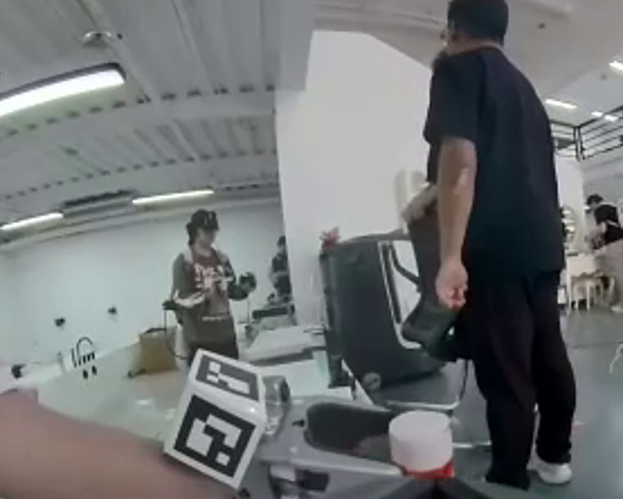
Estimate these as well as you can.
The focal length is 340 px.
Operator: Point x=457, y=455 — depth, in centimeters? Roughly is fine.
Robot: 116 cm
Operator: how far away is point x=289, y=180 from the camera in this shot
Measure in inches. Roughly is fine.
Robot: 113 in
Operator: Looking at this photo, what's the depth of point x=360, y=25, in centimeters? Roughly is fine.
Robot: 613 cm
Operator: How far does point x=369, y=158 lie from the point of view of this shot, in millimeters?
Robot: 3482 mm
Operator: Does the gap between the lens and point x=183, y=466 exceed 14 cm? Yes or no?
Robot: yes
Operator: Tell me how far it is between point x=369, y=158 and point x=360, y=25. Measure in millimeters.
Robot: 4237 mm
